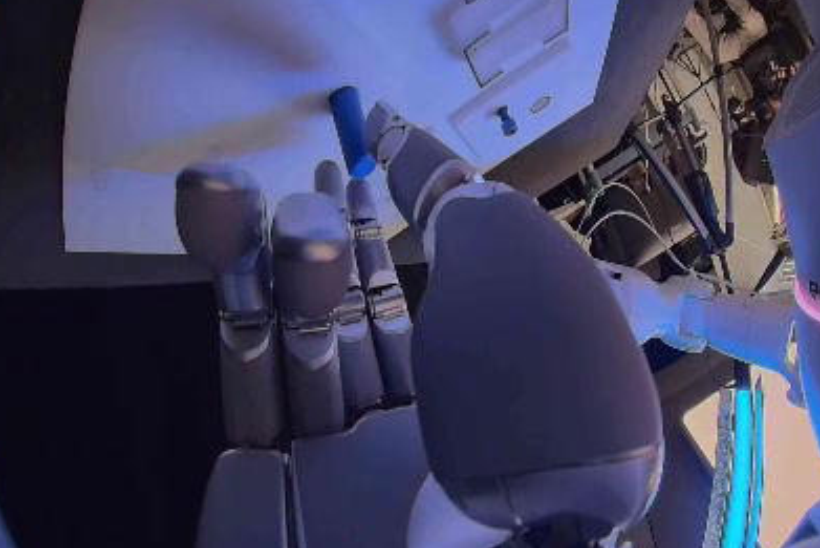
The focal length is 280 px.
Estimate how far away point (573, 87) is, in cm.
26.5
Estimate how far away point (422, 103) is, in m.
0.194
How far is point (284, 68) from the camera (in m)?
0.117
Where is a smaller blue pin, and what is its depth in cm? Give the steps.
Pixel: (347, 103)
Edge pixels: (341, 89), (364, 174)
Size in pixels = sqrt((364 - 341)**2 + (174 - 89)**2) = 88 px
Real size ~ 4.5 cm
Distance = focal length * real size / size in pixels = 280 * 4.5 / 88 = 14.3 cm
